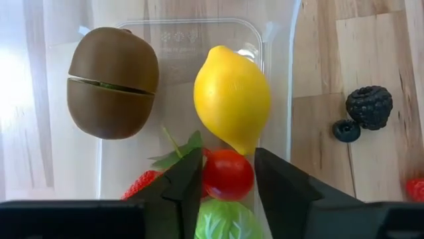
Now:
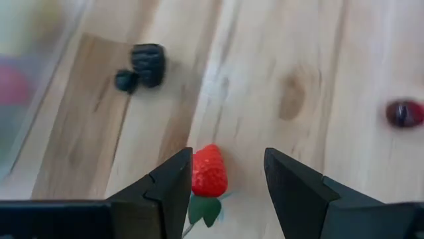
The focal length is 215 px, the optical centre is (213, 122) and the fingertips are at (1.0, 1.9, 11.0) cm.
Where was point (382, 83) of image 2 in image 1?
out of view
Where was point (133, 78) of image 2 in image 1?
[356, 125]
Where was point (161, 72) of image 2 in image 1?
[389, 111]
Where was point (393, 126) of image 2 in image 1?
out of view
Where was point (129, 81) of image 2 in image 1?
[354, 128]
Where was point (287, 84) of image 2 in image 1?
out of view
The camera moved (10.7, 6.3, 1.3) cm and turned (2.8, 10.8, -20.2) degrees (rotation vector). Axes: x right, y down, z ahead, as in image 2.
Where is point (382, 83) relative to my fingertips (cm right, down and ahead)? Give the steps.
Match in image 1: out of view, so can't triangulate
Estimated depth ≈ 16.0 cm
Right of the camera = (x - centre x) * depth / focal length = (382 - 213) * 16.0 / 215 = 12.6 cm
Down from the camera = (y - centre y) * depth / focal length = (83 - 122) * 16.0 / 215 = -2.9 cm
Offset = (right, down, depth) - fingertips = (12.6, -2.9, 16.0) - (1.0, 1.9, 11.0) = (11.6, -4.8, 5.0) cm
Between the fingers? no
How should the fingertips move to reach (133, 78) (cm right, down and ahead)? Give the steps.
Match in image 1: (356, 125)
Lens distortion: small
With the camera's turn undone = (356, 125) rotated by (-2.8, -10.8, 20.2) degrees = (295, 173)
Disparity in x = 295 - 133 = 162 px
Pixels from centre = 295 - 213 = 82 px
Depth = (focal length * move right - pixels from centre * move ahead) / disparity = (215 * 10.7 - 82 * 1.3) / 162 = (2300.5 - 106.6) / 162 = 2193.9 / 162 = 13.5 cm
Right of the camera = (x - centre x) * depth / focal length = (133 - 213) * 13.5 / 215 = -5.0 cm
Down from the camera = (y - centre y) * depth / focal length = (78 - 122) * 13.5 / 215 = -2.8 cm
Offset = (right, down, depth) - fingertips = (-5.0, -2.8, 13.5) - (1.0, 1.9, 11.0) = (-6.0, -4.7, 2.5) cm
Between the fingers? no
